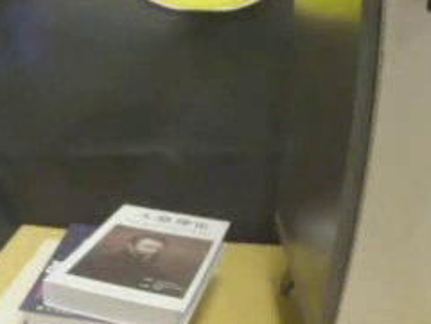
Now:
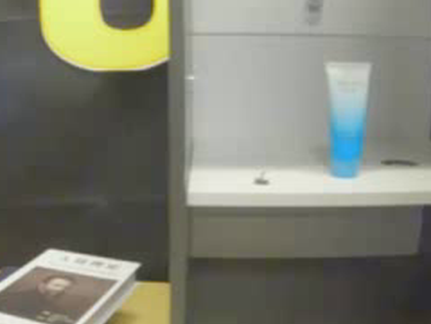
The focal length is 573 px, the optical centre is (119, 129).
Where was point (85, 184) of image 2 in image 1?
[154, 132]
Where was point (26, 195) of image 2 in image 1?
[86, 143]
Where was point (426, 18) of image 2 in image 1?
out of view
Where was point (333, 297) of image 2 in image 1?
out of view
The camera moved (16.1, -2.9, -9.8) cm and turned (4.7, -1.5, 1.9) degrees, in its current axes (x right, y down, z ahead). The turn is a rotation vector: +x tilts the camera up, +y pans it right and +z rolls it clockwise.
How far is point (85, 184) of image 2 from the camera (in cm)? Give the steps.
Same point in image 1: (154, 132)
Lens distortion: too large to triangulate
Depth ≈ 110.8 cm
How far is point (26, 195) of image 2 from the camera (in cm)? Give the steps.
Same point in image 1: (86, 143)
Lens distortion: too large to triangulate
Depth ≈ 113.5 cm
